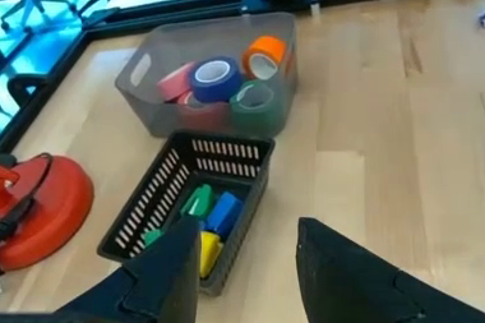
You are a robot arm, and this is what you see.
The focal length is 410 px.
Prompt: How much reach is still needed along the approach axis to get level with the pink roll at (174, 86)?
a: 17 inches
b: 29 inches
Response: a

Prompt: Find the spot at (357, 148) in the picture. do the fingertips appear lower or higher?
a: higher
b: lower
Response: b

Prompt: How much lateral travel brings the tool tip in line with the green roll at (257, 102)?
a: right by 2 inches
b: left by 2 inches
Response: a

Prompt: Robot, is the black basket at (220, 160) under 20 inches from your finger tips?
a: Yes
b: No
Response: a

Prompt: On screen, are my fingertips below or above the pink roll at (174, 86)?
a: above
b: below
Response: b

